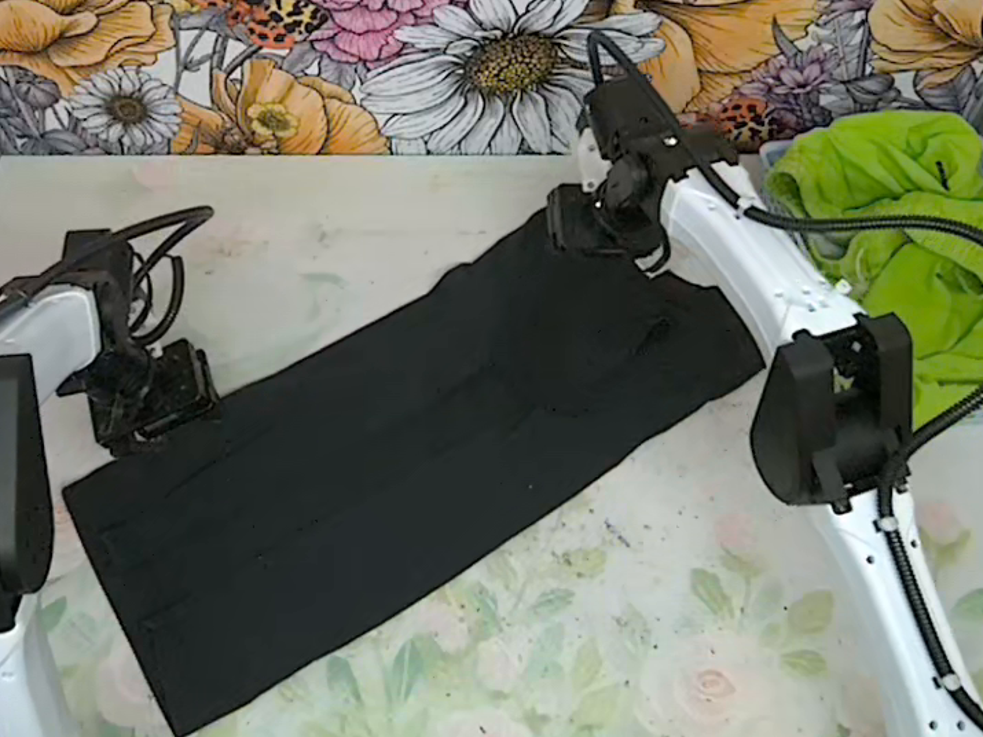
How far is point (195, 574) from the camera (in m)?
0.92
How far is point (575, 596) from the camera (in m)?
0.91
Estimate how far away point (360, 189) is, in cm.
123.5
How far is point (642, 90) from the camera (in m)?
0.91
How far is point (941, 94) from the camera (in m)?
1.21
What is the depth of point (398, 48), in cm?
115.3
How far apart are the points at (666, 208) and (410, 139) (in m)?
0.50
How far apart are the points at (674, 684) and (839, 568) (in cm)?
20.9
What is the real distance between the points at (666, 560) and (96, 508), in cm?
51.7
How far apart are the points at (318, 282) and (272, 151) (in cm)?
22.0
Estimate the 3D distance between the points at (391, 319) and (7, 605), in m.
0.60
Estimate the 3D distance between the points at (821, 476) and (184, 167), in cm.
82.1
